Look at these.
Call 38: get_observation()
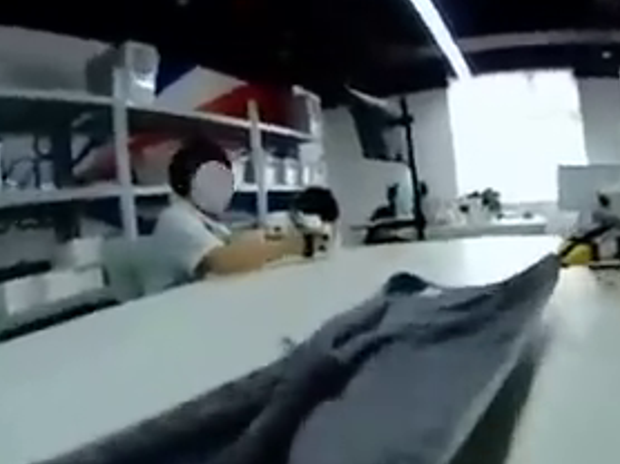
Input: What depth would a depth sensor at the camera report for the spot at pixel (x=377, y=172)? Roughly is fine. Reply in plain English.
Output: Somewhere near 6.3 m.
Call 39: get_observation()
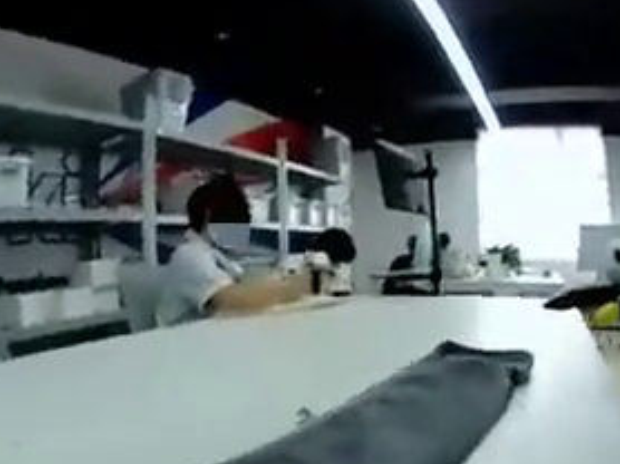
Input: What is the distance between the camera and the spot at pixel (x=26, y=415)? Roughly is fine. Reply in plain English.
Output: About 0.5 m from the camera.
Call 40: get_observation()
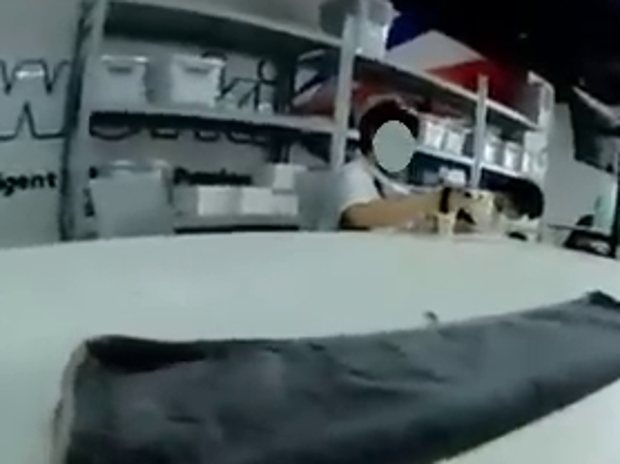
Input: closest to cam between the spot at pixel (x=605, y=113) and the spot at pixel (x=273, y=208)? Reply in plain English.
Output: The spot at pixel (x=605, y=113) is nearer the lens.
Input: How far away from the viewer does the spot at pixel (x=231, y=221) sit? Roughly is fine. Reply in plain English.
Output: Around 2.5 m.
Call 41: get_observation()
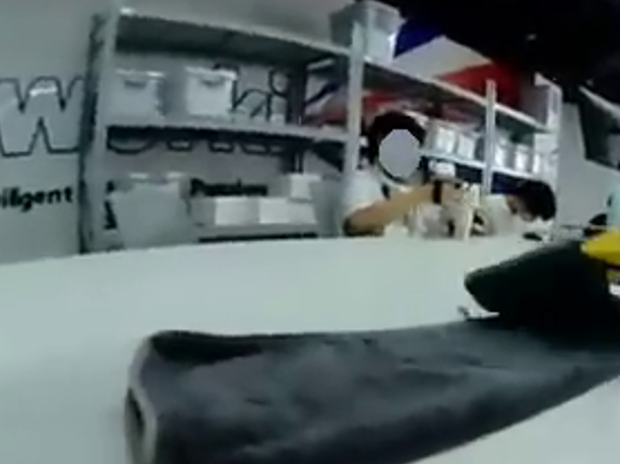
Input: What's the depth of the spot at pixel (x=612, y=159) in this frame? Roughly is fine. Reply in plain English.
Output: Depth: 2.0 m.
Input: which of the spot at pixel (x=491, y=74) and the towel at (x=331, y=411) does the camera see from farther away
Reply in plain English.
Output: That would be the spot at pixel (x=491, y=74).
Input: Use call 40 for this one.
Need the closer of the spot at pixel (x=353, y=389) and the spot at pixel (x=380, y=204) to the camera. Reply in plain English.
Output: I'd say the spot at pixel (x=353, y=389).
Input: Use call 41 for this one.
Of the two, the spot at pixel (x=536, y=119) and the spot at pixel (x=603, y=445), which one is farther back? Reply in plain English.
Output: That would be the spot at pixel (x=536, y=119).
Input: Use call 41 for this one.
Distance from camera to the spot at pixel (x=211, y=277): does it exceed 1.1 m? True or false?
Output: False.
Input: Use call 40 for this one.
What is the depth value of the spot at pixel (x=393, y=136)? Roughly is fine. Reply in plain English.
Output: Roughly 2.0 m.
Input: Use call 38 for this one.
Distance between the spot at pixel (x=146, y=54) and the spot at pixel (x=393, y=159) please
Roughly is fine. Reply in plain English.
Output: They're about 1.9 m apart.
